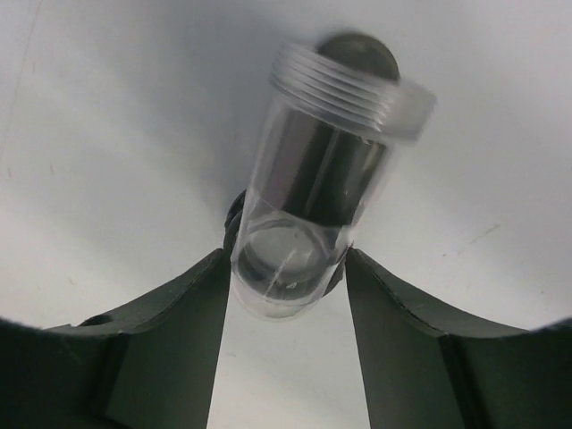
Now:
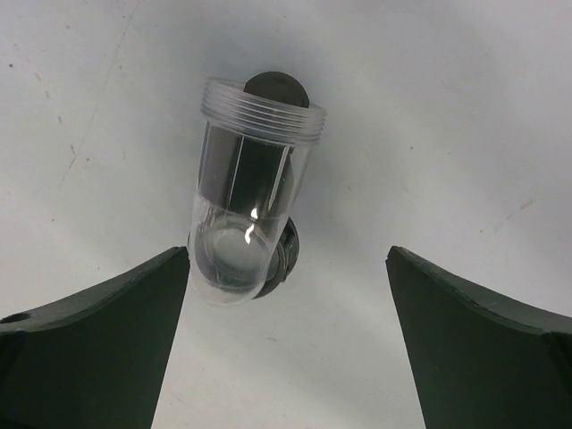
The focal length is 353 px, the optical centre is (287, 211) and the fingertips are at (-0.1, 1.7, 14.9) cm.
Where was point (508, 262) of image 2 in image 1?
[471, 284]
